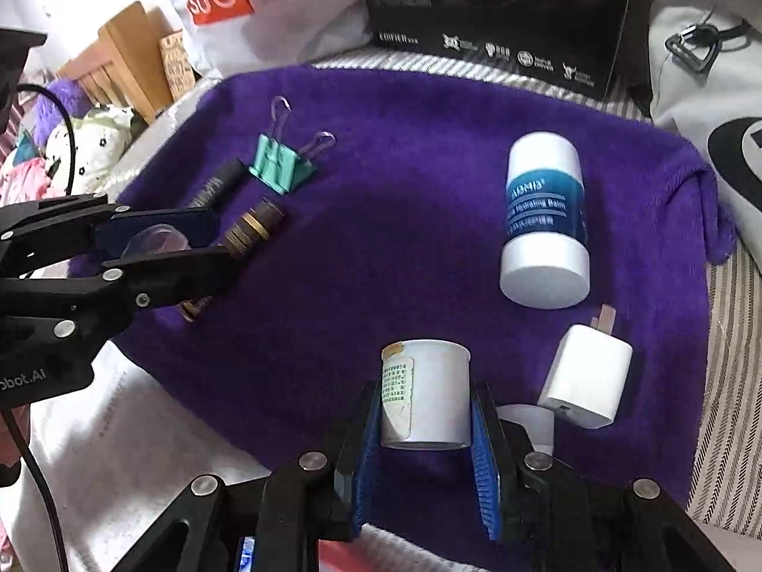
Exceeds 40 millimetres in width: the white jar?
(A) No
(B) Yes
(A) No

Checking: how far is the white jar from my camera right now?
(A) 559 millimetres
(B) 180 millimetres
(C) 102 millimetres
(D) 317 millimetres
(C) 102 millimetres

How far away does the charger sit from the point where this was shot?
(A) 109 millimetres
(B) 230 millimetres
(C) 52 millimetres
(A) 109 millimetres

